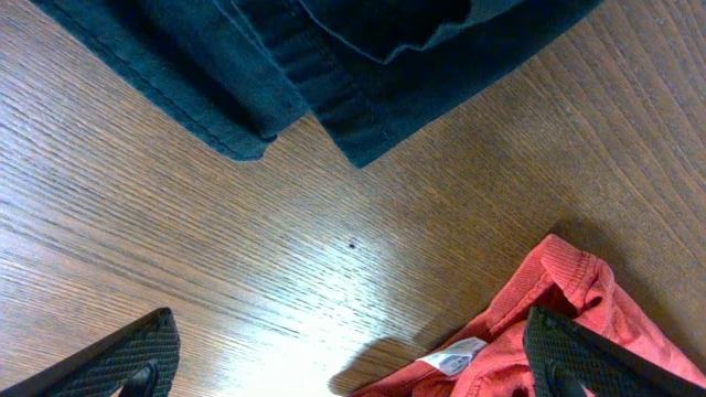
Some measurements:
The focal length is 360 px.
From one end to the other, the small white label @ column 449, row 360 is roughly 3.2 centimeters.
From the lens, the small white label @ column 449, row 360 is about 20.4 centimeters away.
